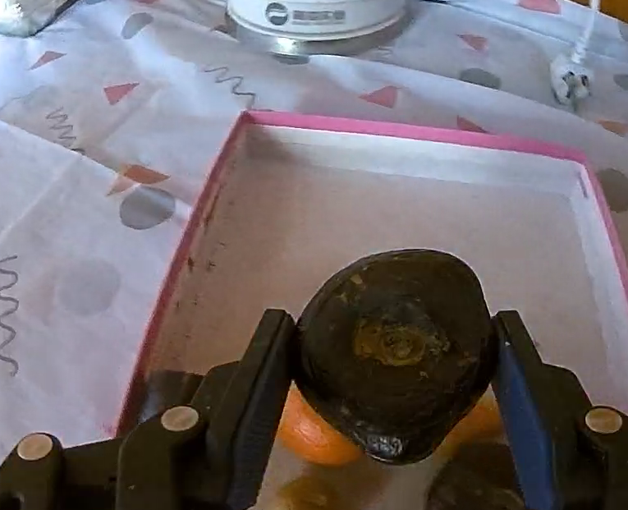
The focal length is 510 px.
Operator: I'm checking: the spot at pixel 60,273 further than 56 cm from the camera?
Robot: No
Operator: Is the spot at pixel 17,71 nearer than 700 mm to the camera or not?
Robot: Yes
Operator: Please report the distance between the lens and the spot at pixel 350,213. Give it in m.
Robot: That's 0.25 m.
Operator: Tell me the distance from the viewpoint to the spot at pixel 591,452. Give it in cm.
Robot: About 7 cm from the camera.
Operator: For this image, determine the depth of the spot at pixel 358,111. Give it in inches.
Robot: Close to 11 in.
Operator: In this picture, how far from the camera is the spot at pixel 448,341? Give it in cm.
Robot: The camera is 11 cm from the spot at pixel 448,341.
